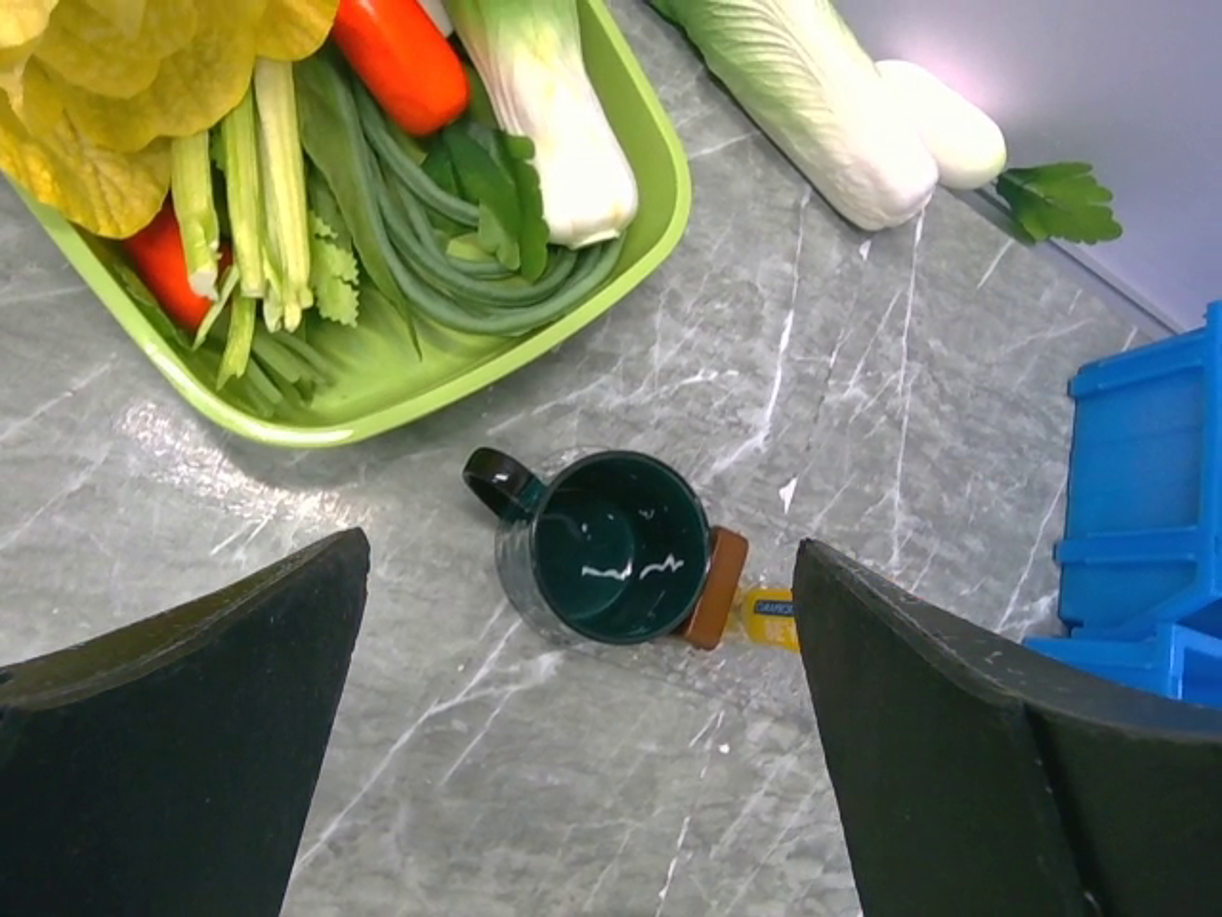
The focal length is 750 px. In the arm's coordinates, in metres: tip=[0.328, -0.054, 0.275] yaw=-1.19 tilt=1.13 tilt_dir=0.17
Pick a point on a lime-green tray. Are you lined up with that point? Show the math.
Lime-green tray: pixel (375, 392)
Where the gripper would land if lowered vertically: (397, 591)
Offset right in the image ≈ -0.020 m
Offset up in the image ≈ 0.102 m
Image right, in the arm's axes = (cos(yaw), sin(yaw)) = (cos(-1.19), sin(-1.19)) = (0.372, -0.928)
Image up, in the arm's axes = (-sin(yaw), cos(yaw)) = (0.928, 0.372)
Move = offset right × image right + offset up × image up = -0.020 × (0.372, -0.928) + 0.102 × (0.928, 0.372) = (0.087, 0.057) m
Target = tip + move = (0.328, -0.054) + (0.087, 0.057) = (0.415, 0.003) m
Length of the move = √(0.087² + 0.057²) = 0.104 m
Lined up (within 0.02 m)? 0.104 ≥ 0.02, so no
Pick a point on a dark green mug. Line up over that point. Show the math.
Dark green mug: pixel (604, 545)
Where the gripper would land if lowered vertically: (397, 591)
Offset right in the image ≈ 0.109 m
Offset up in the image ≈ 0.027 m
Image right, in the arm's axes = (cos(yaw), sin(yaw)) = (cos(-1.19), sin(-1.19)) = (0.372, -0.928)
Image up, in the arm's axes = (-sin(yaw), cos(yaw)) = (0.928, 0.372)
Move = offset right × image right + offset up × image up = 0.109 × (0.372, -0.928) + 0.027 × (0.928, 0.372) = (0.066, -0.091) m
Target = tip + move = (0.328, -0.054) + (0.066, -0.091) = (0.394, -0.145) m
Length of the move = √(0.066² + (-0.091)²) = 0.112 m
Lined up to begin with (within 0.02 m)? 0.112 ≥ 0.02, so no
